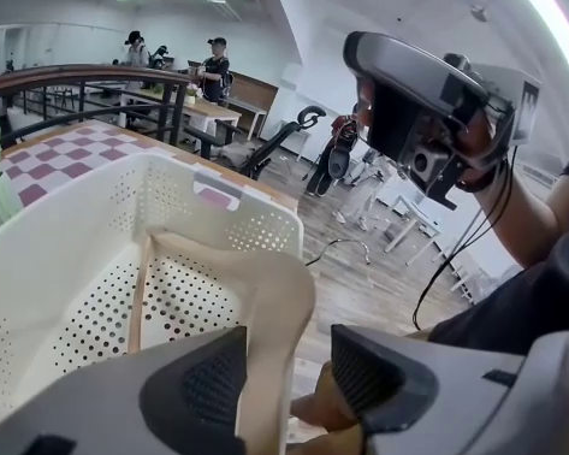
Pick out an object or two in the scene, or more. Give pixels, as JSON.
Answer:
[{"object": "hanger", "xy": [274, 295]}]

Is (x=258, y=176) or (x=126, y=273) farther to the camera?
(x=258, y=176)

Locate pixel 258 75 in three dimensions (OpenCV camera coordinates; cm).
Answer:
(-60.4, -357.0, 355.4)

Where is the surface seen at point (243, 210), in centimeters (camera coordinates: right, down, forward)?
(-5.8, -2.5, 25.5)

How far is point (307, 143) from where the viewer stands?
4.192 meters

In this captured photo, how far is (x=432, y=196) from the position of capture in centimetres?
15.1

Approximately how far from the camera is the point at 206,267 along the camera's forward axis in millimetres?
288

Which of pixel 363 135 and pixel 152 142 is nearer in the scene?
pixel 363 135

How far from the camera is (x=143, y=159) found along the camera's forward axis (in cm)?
21.2

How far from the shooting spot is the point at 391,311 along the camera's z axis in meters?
1.523

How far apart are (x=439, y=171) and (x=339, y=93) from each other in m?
4.570

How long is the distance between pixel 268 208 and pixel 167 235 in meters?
0.177

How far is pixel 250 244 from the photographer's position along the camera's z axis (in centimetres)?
27.7

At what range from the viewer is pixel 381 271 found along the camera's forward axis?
199.3 centimetres

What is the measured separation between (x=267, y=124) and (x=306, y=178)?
1883mm

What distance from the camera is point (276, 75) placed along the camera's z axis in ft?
11.572

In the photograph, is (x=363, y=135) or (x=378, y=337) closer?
(x=378, y=337)

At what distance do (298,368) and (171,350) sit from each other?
1.096 metres
